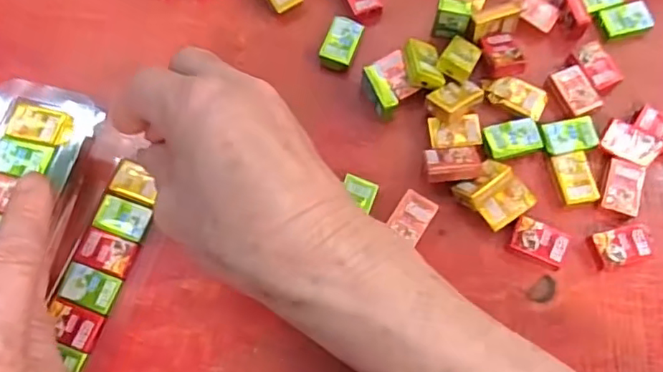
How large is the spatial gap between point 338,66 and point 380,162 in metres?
0.06

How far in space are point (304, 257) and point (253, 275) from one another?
1.9cm

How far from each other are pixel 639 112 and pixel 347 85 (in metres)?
0.14

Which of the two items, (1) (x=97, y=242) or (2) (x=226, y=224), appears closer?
(2) (x=226, y=224)

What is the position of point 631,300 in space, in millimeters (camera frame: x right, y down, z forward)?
(135, 52, 256)

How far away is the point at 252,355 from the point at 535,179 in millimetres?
156

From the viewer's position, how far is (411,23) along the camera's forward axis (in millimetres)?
313

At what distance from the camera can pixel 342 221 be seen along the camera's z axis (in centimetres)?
19.9

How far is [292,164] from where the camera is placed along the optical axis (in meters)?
0.20

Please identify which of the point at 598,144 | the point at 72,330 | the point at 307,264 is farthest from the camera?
the point at 598,144

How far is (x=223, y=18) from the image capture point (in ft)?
1.02

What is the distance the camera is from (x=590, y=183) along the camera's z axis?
26.7 centimetres

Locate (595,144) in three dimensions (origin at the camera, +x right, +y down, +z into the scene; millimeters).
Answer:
(128, -20, 274)

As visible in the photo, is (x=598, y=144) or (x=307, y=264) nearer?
(x=307, y=264)

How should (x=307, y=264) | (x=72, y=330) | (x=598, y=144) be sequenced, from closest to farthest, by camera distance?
(x=307, y=264), (x=72, y=330), (x=598, y=144)

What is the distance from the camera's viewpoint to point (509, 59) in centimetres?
28.0

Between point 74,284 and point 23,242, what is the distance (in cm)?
4.5

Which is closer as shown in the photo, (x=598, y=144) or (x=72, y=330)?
(x=72, y=330)

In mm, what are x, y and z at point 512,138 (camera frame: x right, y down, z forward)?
(88, -23, 274)

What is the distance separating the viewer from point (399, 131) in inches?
11.23

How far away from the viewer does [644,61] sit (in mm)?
300

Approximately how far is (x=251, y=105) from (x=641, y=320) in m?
0.20

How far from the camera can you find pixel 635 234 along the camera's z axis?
0.26 m
